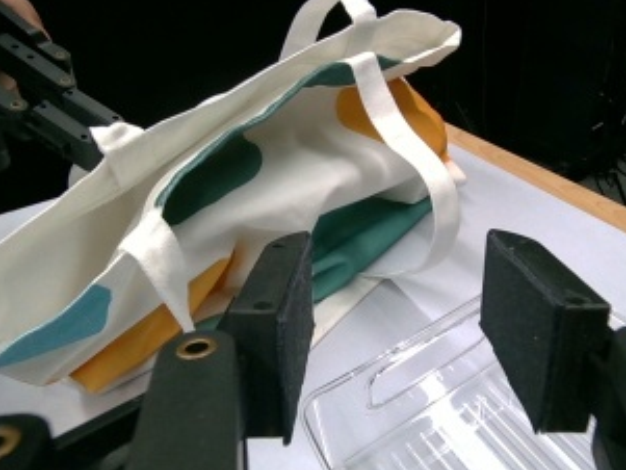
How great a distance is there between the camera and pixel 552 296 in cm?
7.0

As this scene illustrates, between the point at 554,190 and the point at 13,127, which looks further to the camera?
the point at 554,190

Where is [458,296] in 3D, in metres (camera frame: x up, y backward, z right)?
(-0.048, -0.341, 0.113)

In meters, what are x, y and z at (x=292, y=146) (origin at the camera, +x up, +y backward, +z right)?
(0.058, -0.300, -0.013)

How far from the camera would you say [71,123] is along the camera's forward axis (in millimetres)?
245

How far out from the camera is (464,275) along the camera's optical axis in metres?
0.36

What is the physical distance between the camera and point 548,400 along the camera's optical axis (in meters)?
0.07

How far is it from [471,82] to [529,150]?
1.247 feet

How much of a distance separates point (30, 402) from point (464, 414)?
0.946 ft

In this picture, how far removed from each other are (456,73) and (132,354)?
148.5cm

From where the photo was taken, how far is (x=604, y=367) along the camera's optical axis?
0.06m

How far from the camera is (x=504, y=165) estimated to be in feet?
1.63

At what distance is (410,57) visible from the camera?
0.33m

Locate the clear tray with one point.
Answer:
(441,423)

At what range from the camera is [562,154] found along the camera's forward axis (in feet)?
5.18

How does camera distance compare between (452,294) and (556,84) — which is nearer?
(452,294)

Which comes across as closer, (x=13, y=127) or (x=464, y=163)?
(x=13, y=127)

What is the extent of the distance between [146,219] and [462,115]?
1535 millimetres
